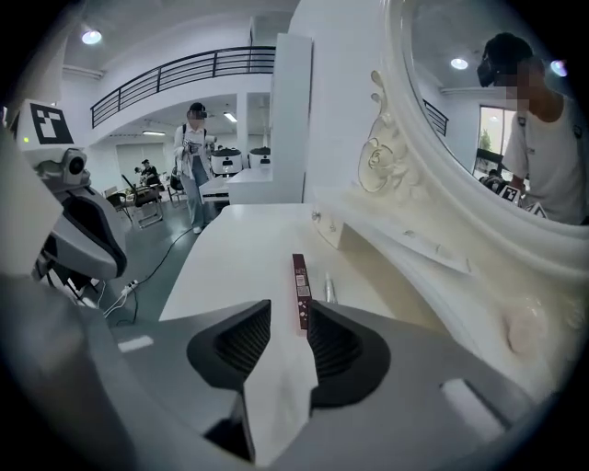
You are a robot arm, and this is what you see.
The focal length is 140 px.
Operator: How much distance separates the camera from the surface at (283, 197)? Round it.
Robot: 1.07 meters
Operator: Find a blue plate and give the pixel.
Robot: no blue plate in this image
Operator: Give me the range from the camera to the surface at (170, 241). Round it.
Robot: 1.50 meters
